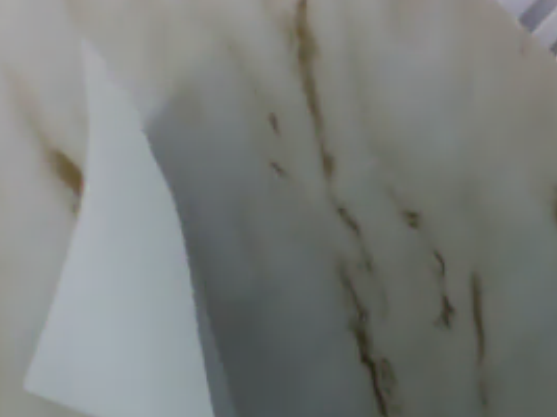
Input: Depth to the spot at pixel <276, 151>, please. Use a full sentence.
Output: The distance between the camera and the spot at pixel <276, 151> comes out to 50.2 cm.
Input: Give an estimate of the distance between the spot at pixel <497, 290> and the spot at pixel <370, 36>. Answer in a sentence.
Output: In the real scene, the spot at pixel <497, 290> and the spot at pixel <370, 36> are separated by 14.8 cm, point to point.
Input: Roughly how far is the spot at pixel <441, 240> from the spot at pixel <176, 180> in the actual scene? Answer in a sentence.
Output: The real-world distance between the spot at pixel <441, 240> and the spot at pixel <176, 180> is approximately 14.4 cm.
